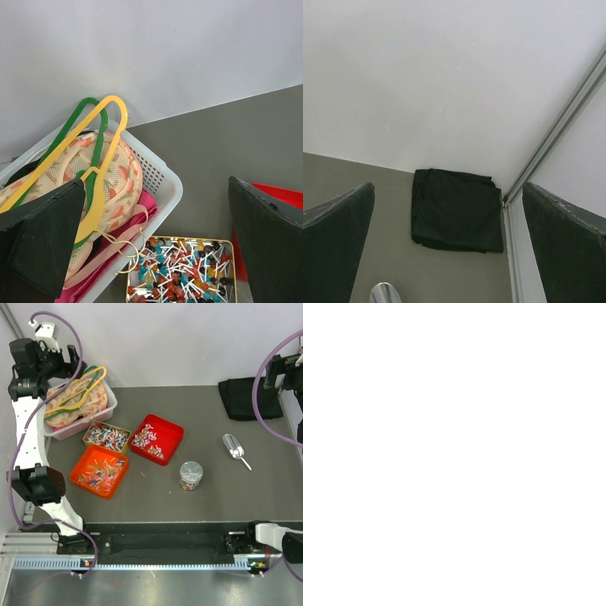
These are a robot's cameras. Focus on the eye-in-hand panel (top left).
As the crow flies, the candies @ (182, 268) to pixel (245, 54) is 44.6 cm.
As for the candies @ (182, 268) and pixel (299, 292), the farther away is the candies @ (182, 268).
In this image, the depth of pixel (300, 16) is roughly 45.9 cm.
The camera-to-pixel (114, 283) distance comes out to 45.9 cm.
